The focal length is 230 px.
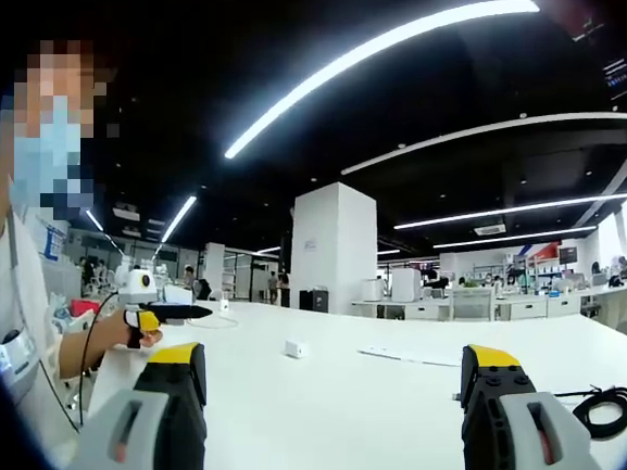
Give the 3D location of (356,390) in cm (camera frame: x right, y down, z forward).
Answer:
(6.3, 24.2, 29.4)

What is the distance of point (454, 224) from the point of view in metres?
4.773

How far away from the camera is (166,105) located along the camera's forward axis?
2.068 m

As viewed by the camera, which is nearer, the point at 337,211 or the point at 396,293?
the point at 396,293

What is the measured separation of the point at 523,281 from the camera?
362.1cm

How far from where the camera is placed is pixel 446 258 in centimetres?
516.6

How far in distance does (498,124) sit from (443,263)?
4098mm

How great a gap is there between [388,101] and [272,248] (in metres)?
4.210

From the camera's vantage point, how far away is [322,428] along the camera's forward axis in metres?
0.189

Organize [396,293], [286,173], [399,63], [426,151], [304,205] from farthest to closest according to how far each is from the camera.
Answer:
[304,205]
[286,173]
[426,151]
[396,293]
[399,63]

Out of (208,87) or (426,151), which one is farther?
(426,151)

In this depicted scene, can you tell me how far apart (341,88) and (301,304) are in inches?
112.53

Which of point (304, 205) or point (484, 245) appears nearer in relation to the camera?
point (304, 205)

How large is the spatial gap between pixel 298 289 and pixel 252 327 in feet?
9.456

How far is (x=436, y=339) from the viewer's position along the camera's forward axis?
0.587 meters

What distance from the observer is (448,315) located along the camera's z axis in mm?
1910

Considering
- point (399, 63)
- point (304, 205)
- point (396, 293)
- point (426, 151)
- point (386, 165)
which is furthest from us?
point (304, 205)

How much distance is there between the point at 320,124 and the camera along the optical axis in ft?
8.490

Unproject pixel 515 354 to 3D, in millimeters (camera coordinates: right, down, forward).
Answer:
(440, 259, 303)

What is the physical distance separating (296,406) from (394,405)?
0.134 m

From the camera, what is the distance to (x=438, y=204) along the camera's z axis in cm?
420.2

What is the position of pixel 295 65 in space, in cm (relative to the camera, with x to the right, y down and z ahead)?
(-21.8, -163.7, 176.8)

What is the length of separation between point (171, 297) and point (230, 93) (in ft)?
7.362
